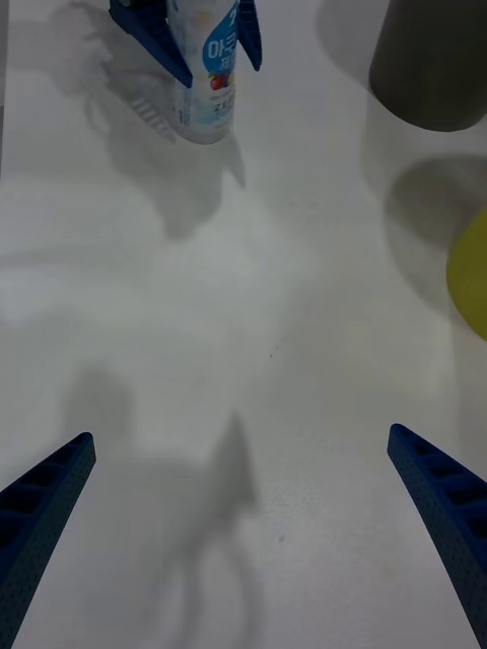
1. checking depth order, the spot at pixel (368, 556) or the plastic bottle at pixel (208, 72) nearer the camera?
spot at pixel (368, 556)
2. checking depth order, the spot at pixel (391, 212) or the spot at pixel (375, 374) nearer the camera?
spot at pixel (375, 374)
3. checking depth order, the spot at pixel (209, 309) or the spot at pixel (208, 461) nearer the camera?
spot at pixel (208, 461)
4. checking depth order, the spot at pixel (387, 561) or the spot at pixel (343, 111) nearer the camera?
spot at pixel (387, 561)
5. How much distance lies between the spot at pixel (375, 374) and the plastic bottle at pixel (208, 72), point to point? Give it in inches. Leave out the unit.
12
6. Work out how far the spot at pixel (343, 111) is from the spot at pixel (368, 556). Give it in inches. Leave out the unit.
18
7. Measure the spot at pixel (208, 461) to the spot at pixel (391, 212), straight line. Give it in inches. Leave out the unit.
12
